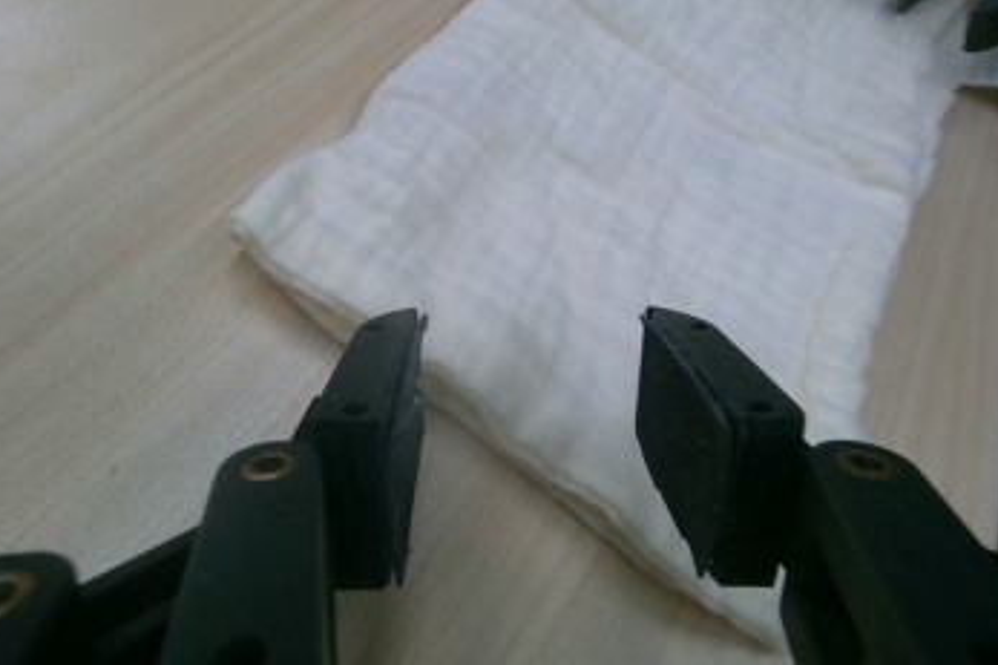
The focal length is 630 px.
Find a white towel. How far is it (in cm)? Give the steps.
Location: (648, 139)
Endpoints: (371, 102), (878, 313)
Size in the image = √((878 - 371)² + (313 - 102)²) = 549 px
Real size ≈ 15.2 cm
Depth = focal length × real size / size in the image = 630 × 15.2 / 549 = 17.4 cm
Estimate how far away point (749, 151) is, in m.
0.195
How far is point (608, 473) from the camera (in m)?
0.133
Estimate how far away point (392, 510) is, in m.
0.074
